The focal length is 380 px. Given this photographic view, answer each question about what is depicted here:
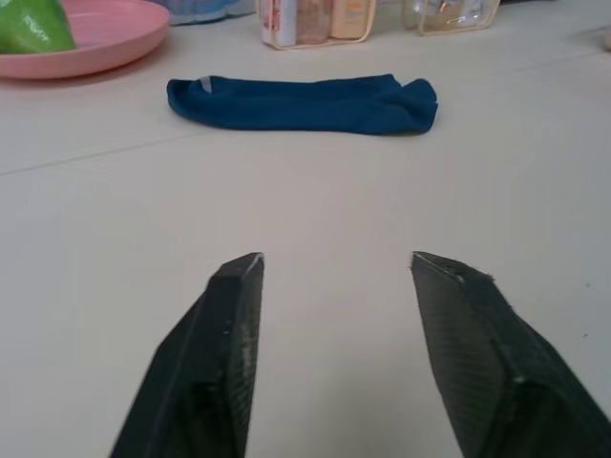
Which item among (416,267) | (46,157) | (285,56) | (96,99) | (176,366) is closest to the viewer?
(176,366)

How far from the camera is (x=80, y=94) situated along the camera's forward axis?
1.001 feet

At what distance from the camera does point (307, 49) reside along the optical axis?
1.320 feet

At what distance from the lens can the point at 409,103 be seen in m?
0.276

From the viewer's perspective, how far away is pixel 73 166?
0.748 ft

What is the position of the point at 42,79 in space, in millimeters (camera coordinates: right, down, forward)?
(-228, -128, 328)

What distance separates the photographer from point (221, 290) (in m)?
0.072

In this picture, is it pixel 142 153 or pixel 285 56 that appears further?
pixel 285 56

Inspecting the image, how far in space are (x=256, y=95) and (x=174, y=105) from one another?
0.062 meters

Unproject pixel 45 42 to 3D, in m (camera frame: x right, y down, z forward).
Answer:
(-0.205, -0.146, 0.299)

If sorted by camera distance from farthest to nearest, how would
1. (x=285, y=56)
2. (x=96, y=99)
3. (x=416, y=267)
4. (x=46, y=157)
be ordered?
(x=285, y=56), (x=96, y=99), (x=46, y=157), (x=416, y=267)

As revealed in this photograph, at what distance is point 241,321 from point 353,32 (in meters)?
0.418

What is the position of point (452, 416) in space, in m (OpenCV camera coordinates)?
(0.029, 0.038, 0.075)

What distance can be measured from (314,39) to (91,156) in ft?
0.886

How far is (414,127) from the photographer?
0.849 feet

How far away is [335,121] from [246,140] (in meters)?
0.064

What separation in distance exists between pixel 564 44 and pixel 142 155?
0.462 meters

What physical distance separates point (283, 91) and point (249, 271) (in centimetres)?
25.2

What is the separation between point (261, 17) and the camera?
39.8 cm

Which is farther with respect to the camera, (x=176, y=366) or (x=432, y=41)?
(x=432, y=41)

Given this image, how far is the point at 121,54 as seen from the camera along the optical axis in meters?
0.319

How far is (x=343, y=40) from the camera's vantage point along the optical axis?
0.416 meters

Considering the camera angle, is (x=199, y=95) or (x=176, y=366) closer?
(x=176, y=366)
